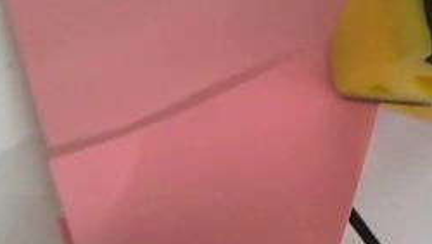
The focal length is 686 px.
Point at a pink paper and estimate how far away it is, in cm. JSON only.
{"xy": [185, 16], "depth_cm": 20.3}
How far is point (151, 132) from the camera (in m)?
0.18
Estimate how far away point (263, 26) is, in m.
0.21
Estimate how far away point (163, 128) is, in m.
0.18
